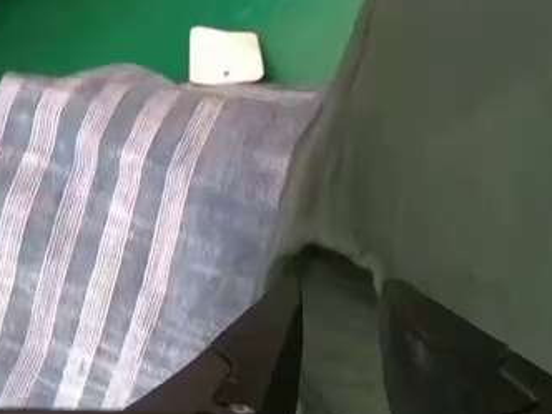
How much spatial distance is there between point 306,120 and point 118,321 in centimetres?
9.4

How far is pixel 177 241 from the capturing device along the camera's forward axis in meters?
0.176

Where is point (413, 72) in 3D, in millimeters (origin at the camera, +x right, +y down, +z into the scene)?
(51, -50, 202)

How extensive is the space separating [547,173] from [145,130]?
5.72 inches

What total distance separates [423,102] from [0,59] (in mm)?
273

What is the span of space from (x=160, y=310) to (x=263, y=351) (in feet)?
0.357

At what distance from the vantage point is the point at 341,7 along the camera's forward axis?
10.84 inches

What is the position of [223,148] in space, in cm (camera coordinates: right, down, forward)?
(-1.8, -1.9, 18.1)

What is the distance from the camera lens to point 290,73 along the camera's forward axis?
277 mm

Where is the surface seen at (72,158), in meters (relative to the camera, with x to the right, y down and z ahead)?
(-0.069, -0.016, 0.181)

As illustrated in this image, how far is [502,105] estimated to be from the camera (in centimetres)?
20.1

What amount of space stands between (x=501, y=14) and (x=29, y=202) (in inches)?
7.40

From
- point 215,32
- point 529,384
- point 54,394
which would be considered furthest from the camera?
point 215,32

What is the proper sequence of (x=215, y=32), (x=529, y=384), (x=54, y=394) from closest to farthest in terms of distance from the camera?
(x=529, y=384), (x=54, y=394), (x=215, y=32)

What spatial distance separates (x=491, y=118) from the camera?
200 mm

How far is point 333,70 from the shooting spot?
0.889 feet

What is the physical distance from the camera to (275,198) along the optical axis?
17.9cm

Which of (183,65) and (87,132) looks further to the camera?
(183,65)

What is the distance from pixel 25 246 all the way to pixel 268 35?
6.63 inches

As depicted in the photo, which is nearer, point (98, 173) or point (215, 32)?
point (98, 173)

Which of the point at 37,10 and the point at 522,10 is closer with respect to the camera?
the point at 522,10

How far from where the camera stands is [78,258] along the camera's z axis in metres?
0.178

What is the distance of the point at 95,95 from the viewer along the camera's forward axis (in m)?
0.186
